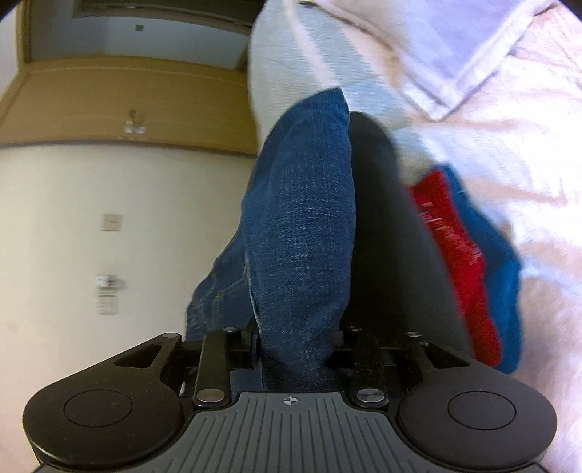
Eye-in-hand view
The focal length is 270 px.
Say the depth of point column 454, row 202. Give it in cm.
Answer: 23.0 cm
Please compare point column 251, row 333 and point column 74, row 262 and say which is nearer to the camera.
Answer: point column 251, row 333
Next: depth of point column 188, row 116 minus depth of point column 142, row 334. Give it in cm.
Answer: 36.3 cm
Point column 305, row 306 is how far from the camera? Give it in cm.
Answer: 9.8 cm
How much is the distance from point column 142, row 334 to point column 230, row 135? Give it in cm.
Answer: 122.5 cm
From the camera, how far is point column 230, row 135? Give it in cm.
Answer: 153.8 cm
